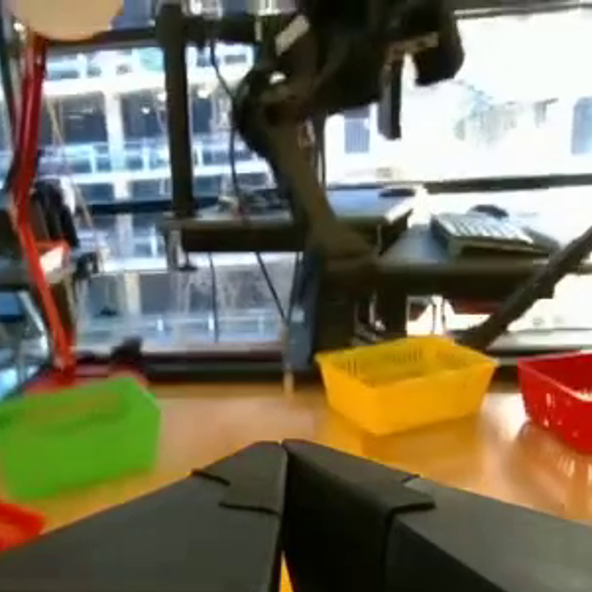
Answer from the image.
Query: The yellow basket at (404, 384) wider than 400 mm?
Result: nope
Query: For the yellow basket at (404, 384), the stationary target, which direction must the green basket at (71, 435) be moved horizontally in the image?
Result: right
